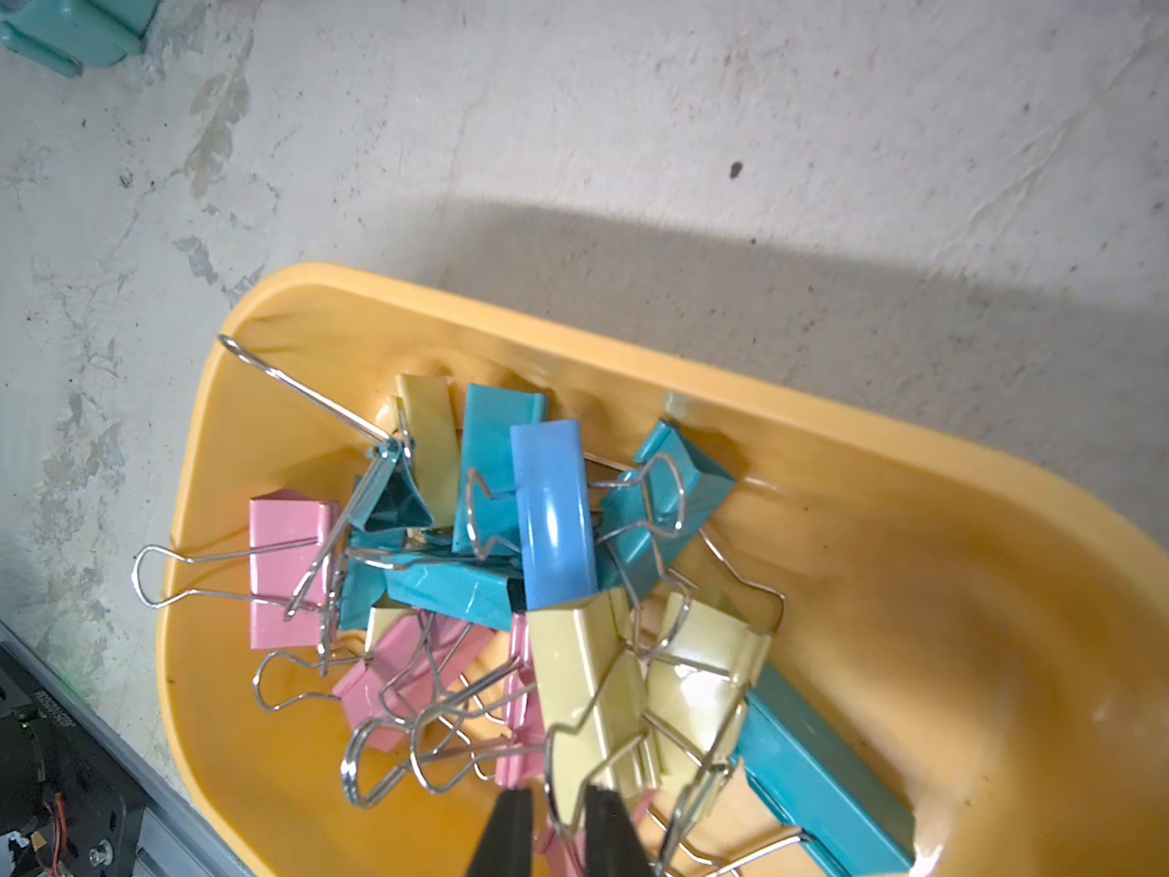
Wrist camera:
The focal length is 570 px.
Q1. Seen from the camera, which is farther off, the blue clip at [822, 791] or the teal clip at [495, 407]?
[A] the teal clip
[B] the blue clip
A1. A

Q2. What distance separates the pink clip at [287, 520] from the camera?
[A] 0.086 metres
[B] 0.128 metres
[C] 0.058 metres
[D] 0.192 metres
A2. D

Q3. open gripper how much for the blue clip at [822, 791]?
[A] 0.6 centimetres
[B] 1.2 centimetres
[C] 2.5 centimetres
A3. C

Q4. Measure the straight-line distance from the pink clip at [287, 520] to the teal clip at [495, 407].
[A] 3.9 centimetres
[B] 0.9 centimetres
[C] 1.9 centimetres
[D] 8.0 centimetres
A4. D

